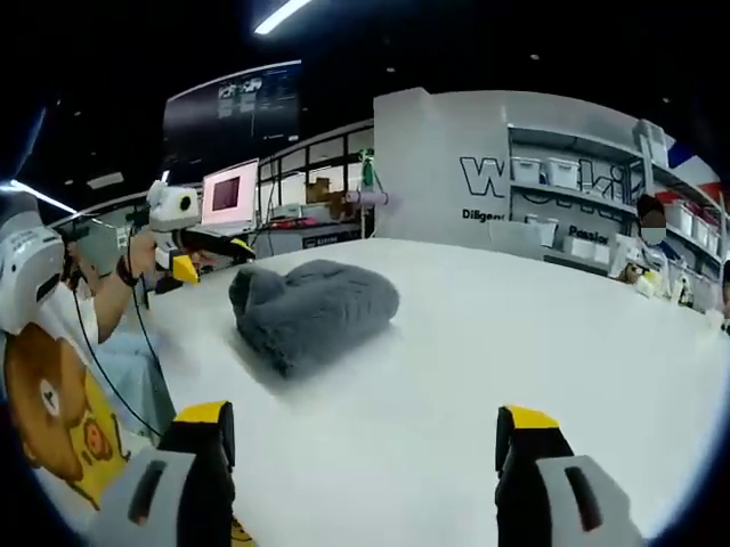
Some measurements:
The towel at pixel x=314, y=310 is at a depth of 9.6 inches.
The z-distance from the camera to the spot at pixel x=348, y=475 is 5.3 inches.
In camera coordinates, the spot at pixel x=208, y=180 has a depth of 29.8 inches.
